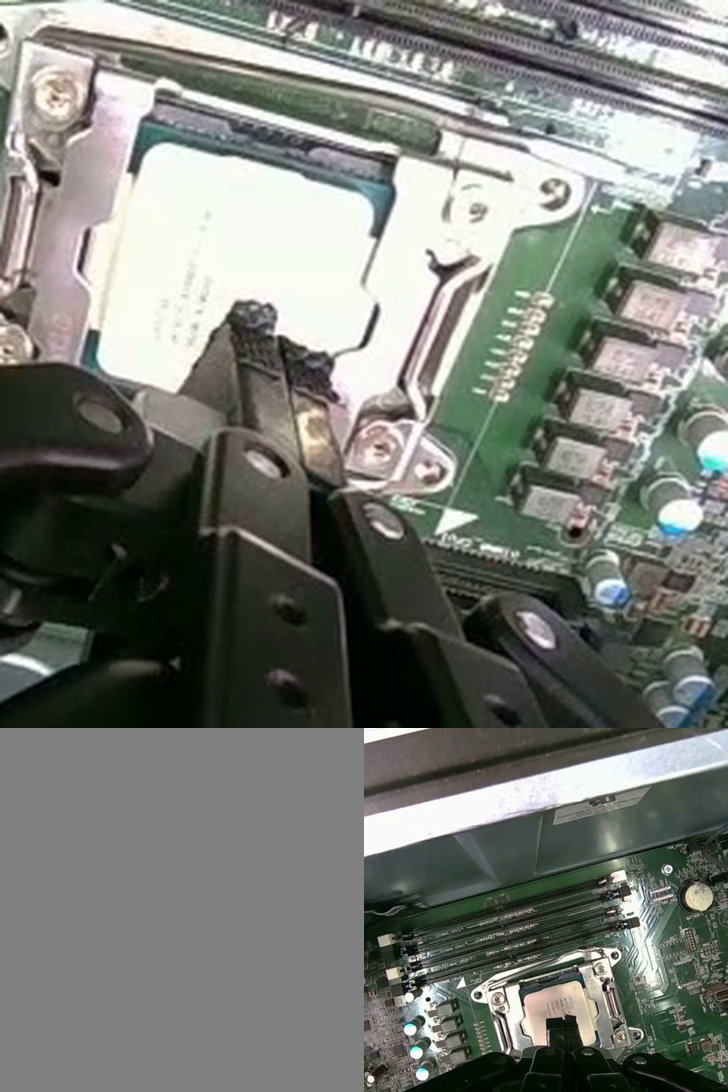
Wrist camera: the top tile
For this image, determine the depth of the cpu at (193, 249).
Along the camera's viewing axis, the cpu at (193, 249) is 180 mm out.
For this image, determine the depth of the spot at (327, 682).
Along the camera's viewing axis, the spot at (327, 682) is 84 mm out.
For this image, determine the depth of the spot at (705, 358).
Along the camera's viewing axis, the spot at (705, 358) is 206 mm out.
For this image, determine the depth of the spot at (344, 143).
Along the camera's viewing axis, the spot at (344, 143) is 179 mm out.
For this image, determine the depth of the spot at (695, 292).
Along the camera's viewing axis, the spot at (695, 292) is 198 mm out.
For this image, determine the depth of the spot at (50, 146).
Along the camera's viewing axis, the spot at (50, 146) is 175 mm out.
